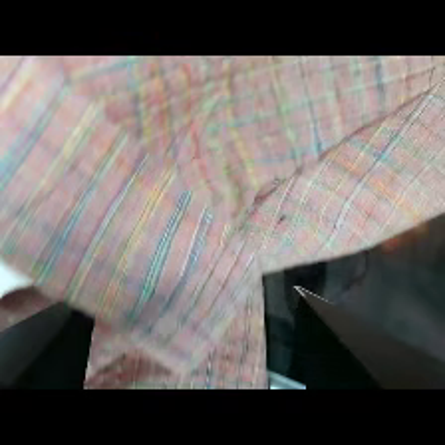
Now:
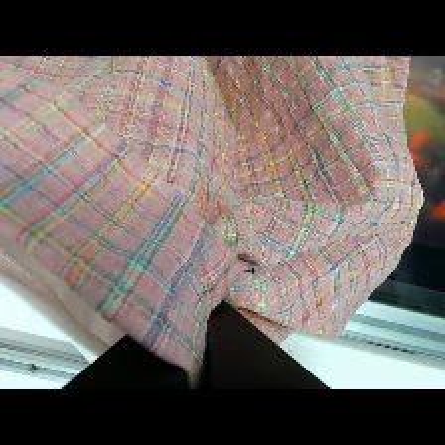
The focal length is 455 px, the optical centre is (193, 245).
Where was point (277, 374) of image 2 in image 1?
on the gripper
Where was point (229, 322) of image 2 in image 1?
on the gripper
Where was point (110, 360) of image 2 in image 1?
on the gripper
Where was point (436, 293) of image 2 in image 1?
out of view
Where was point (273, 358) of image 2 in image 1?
on the gripper
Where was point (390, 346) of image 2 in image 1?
out of view
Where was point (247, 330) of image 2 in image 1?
on the gripper
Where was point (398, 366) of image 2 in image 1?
out of view
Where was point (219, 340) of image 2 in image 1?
on the gripper
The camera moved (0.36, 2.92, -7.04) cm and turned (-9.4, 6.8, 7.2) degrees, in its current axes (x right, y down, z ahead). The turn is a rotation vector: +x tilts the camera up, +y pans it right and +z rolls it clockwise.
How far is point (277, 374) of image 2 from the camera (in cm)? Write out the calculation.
In image 1: it moves with the camera, so can't triangulate
Estimated depth ≈ 9.7 cm
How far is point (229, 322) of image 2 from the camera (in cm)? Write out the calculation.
In image 1: it moves with the camera, so can't triangulate
Estimated depth ≈ 12.6 cm
